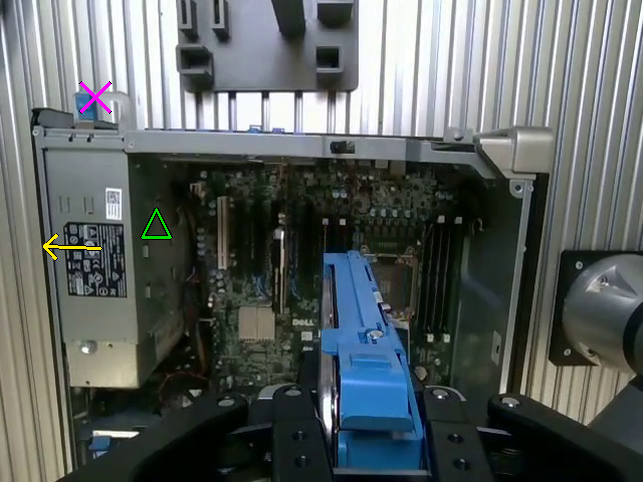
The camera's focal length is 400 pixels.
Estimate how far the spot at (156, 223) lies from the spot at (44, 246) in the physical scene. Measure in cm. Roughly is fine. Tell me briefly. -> Around 10 cm, point to point.
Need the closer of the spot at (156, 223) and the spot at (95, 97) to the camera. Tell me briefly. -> Going with the spot at (95, 97).
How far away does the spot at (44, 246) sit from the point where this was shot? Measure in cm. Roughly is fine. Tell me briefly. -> It's about 35 cm away.
